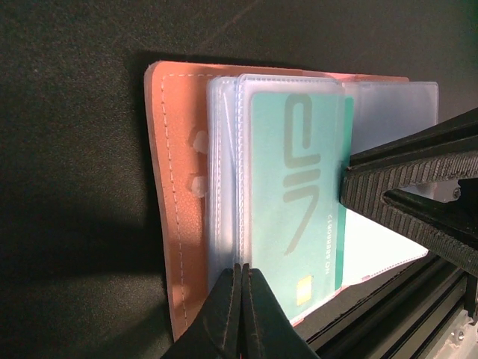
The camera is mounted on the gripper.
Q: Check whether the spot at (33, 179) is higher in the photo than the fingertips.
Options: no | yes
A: yes
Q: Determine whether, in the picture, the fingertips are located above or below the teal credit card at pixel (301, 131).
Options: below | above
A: below
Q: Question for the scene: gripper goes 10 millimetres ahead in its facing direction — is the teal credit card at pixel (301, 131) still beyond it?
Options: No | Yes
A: Yes
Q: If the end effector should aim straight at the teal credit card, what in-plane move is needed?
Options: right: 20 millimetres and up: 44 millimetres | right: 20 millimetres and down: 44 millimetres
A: right: 20 millimetres and up: 44 millimetres
